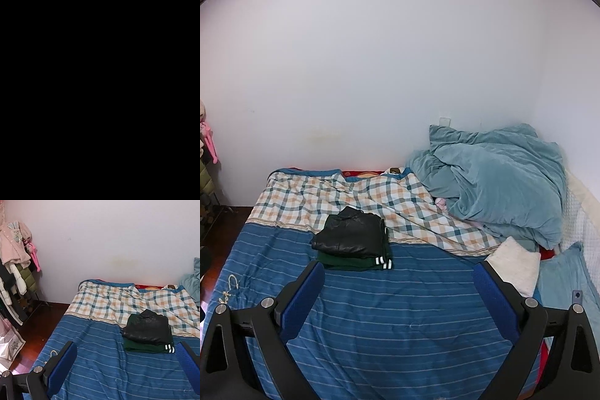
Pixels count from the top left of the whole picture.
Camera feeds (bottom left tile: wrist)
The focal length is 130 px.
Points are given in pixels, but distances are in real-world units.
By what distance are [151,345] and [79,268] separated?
139.9 centimetres

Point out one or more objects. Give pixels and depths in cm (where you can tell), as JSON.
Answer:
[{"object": "clothes rack", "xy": [4, 271]}, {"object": "bed", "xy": [103, 383], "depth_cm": 69.9}, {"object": "folded black leather-look garment", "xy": [149, 328], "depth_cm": 84.6}]

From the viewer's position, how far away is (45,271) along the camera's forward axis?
1.987 m

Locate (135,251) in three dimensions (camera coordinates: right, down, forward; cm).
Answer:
(39.1, -56.9, 142.5)

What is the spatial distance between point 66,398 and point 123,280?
1.491m

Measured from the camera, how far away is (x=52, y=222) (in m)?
1.438

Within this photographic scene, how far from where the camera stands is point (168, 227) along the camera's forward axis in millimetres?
1111

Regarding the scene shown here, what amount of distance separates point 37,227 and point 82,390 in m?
1.975

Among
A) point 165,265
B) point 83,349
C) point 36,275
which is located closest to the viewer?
point 83,349

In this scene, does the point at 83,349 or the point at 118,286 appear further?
the point at 118,286

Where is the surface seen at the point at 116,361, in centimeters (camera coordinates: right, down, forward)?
(9.7, 41.6, 81.5)

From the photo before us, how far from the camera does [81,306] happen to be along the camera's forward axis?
4.623 ft

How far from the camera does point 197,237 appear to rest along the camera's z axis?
1042 mm

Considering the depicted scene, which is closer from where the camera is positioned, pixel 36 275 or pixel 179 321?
pixel 179 321

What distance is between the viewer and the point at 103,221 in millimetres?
1305

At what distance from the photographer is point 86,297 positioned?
1522 mm

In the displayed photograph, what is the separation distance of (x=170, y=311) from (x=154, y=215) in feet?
3.427

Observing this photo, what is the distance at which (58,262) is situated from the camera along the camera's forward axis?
1.818 m
